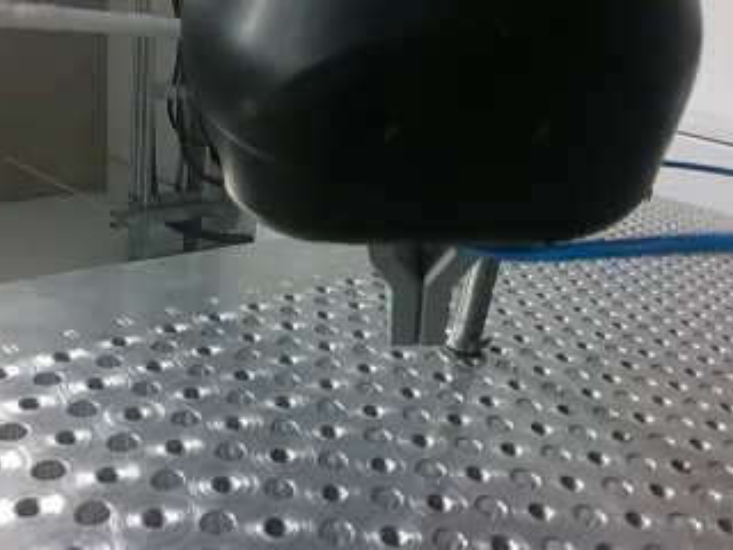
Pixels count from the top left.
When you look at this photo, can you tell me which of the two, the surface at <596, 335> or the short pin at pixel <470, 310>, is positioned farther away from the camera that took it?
surface at <596, 335>

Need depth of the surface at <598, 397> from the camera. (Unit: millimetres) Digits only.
257

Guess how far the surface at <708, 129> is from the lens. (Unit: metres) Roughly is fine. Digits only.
1.05

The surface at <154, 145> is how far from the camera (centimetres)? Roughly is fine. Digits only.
194

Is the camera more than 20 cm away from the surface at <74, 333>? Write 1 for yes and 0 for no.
1

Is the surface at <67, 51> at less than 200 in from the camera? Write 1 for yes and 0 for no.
1

